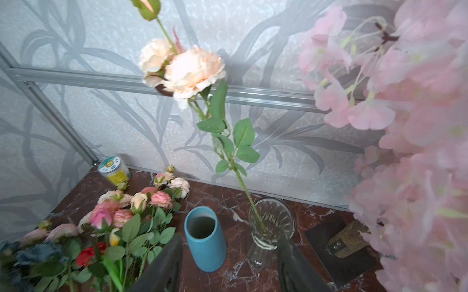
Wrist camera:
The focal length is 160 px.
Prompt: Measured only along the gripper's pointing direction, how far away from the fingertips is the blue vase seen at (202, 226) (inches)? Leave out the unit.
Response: 8.5

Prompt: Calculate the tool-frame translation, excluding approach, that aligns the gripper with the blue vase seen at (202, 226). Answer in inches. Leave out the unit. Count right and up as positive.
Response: -2.6, -10.0

